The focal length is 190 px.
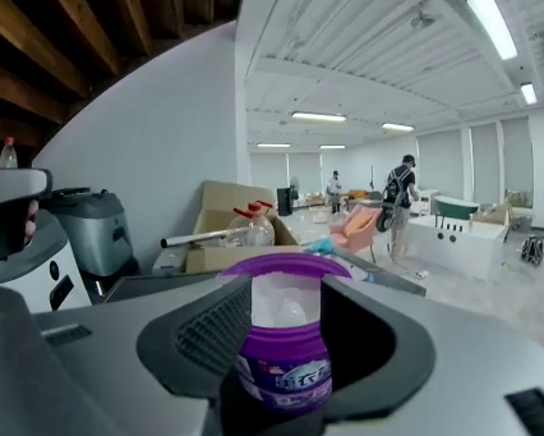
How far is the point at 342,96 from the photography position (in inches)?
114.20

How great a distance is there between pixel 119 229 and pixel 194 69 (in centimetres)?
126.7

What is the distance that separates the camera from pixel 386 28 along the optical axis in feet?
3.767

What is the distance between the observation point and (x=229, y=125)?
1406mm

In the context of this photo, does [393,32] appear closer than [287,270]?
No

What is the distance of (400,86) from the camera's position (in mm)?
2410

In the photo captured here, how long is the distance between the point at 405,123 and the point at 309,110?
2720mm

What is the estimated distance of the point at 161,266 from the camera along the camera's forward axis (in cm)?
105.0

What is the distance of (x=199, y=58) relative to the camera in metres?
1.171

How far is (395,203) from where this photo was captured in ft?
8.957

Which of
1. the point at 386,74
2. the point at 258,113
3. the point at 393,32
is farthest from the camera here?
the point at 258,113

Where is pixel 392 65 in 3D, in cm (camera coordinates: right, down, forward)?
(166.4, -203.4, 185.3)

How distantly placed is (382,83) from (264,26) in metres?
2.383

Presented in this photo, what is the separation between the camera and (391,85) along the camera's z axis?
7.885 ft

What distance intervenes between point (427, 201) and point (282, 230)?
555.2 centimetres

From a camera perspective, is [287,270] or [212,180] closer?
[287,270]

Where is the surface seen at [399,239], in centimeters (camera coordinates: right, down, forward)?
(209.8, 42.4, 288.4)

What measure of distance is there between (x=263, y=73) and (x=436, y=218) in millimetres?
3364

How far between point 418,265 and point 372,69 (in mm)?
3036

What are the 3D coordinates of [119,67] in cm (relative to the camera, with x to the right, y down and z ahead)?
(-112.8, -101.3, 92.5)

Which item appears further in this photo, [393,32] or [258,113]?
[258,113]

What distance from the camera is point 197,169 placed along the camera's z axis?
1396 mm

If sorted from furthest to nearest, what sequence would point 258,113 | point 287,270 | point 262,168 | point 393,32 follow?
1. point 262,168
2. point 258,113
3. point 393,32
4. point 287,270
